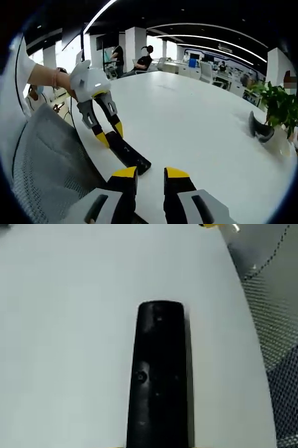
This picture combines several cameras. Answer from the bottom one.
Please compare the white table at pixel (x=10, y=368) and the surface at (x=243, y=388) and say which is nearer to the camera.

The surface at (x=243, y=388).

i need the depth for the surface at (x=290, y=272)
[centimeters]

Approx. 16.3 cm.

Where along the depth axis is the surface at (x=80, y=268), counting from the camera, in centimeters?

Approx. 22.4 cm.

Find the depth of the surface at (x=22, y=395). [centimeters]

Approx. 14.6 cm.

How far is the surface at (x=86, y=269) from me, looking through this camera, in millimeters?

Approx. 222 mm.

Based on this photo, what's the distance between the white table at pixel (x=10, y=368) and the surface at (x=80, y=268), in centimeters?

Approx. 13.4 cm.

